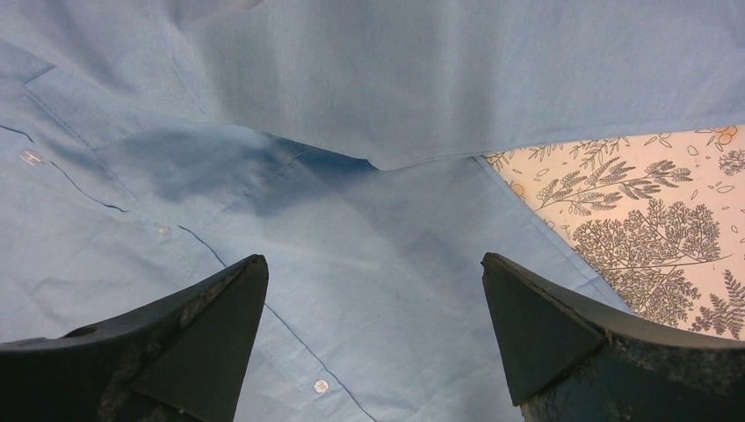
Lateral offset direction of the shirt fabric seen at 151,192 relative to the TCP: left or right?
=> left
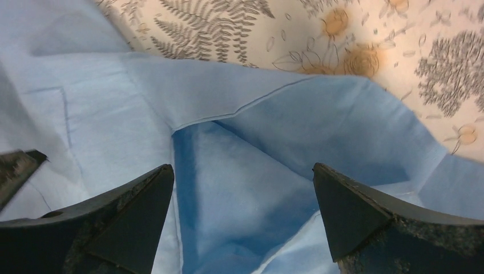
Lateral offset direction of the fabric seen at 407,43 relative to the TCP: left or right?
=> right
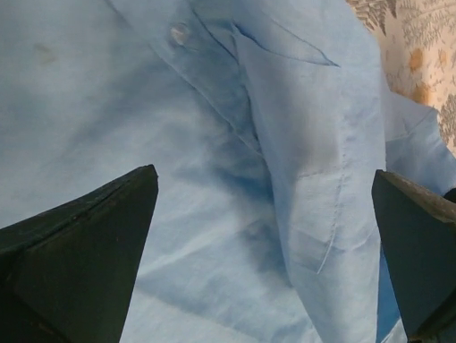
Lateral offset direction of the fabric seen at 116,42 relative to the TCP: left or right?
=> left
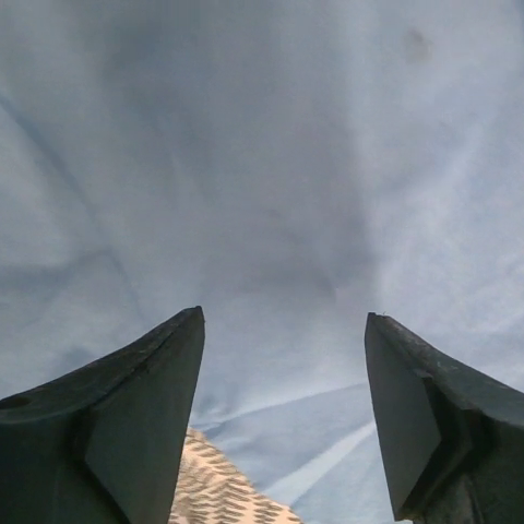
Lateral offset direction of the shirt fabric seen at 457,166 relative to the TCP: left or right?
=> right
